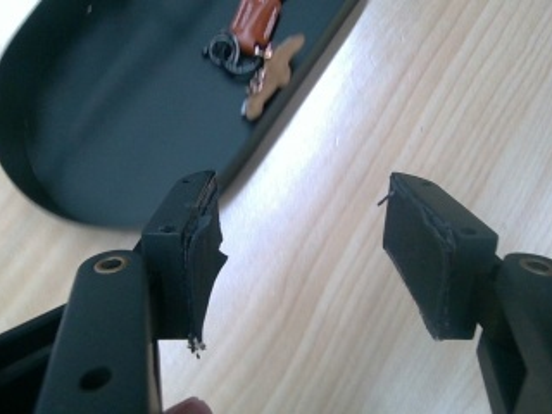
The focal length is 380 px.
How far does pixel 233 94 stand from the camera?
0.241 m

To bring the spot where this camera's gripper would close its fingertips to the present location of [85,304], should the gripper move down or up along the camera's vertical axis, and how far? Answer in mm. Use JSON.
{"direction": "down", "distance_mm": 21}

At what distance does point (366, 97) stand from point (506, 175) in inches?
3.80

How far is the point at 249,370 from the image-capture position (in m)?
0.212

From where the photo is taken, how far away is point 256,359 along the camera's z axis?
0.698ft

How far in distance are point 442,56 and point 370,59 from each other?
1.82 inches

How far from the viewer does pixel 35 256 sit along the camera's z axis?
22.9 cm

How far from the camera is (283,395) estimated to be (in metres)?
0.209

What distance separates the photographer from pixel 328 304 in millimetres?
216

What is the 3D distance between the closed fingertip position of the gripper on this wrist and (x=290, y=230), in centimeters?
11.8

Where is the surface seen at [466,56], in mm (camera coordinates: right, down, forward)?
(122, -96, 237)

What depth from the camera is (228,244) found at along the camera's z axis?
225mm

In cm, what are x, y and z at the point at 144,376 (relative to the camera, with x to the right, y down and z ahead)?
(-1.8, 2.3, 5.1)

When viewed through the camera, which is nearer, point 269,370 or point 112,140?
point 269,370

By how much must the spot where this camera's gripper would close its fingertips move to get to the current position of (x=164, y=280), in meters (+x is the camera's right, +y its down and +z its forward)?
(-0.030, 0.020, -0.027)

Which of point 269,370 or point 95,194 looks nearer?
point 269,370

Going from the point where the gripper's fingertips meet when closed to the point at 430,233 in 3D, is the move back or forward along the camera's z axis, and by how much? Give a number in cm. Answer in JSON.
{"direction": "back", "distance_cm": 2.2}

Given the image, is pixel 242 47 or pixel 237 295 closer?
pixel 237 295

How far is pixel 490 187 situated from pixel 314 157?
10.7 centimetres

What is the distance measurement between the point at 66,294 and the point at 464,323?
0.221 meters

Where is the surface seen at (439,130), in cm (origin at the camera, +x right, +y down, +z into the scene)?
(10.1, -4.7, 22.9)

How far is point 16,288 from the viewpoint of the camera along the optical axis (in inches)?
8.91

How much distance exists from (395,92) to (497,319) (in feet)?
0.623

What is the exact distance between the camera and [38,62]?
0.237 m

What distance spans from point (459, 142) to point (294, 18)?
0.438 ft
